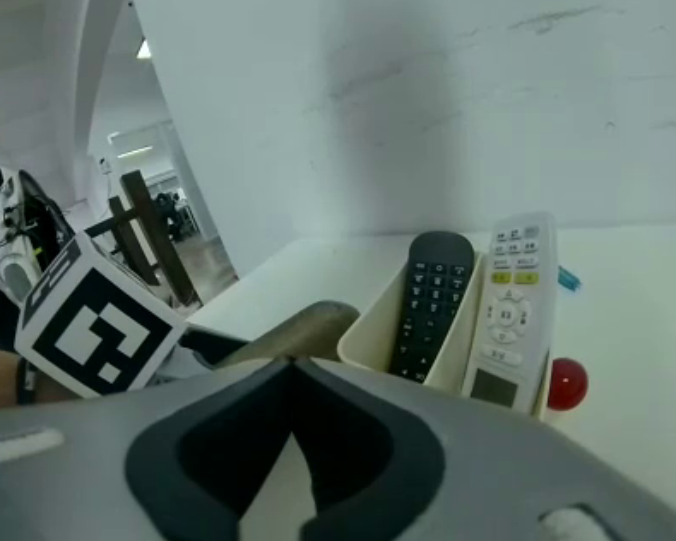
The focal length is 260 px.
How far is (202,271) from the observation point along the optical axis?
2.803 metres

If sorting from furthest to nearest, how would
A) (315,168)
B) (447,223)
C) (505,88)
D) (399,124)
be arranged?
(315,168), (447,223), (399,124), (505,88)

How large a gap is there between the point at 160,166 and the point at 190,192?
28.36 inches

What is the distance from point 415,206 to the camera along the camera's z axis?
437 millimetres

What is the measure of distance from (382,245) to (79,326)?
1.433ft

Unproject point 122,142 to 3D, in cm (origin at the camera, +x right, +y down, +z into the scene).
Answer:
(-328.8, -191.6, 284.0)

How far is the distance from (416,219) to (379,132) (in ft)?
0.536

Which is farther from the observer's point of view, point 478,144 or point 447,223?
point 447,223

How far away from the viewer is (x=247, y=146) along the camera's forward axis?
555 mm

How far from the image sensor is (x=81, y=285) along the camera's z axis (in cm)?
9.3

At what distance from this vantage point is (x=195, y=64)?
47.7cm

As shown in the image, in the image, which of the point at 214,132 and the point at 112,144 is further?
the point at 112,144

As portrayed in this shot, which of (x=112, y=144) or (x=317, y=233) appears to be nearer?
(x=317, y=233)

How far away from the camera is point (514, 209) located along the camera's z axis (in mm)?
354

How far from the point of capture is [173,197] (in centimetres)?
397.8

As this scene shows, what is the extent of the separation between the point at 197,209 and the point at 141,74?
2294 mm

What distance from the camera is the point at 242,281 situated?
0.499 metres

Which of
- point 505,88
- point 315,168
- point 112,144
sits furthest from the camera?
point 112,144

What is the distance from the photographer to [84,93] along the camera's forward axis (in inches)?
43.00

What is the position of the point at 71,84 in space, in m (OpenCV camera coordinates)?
(-1.934, -1.335, 0.988)

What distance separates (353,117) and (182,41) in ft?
1.823

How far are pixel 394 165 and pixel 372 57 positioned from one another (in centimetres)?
17.7

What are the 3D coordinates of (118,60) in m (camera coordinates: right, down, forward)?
(-2.556, -2.480, 1.798)
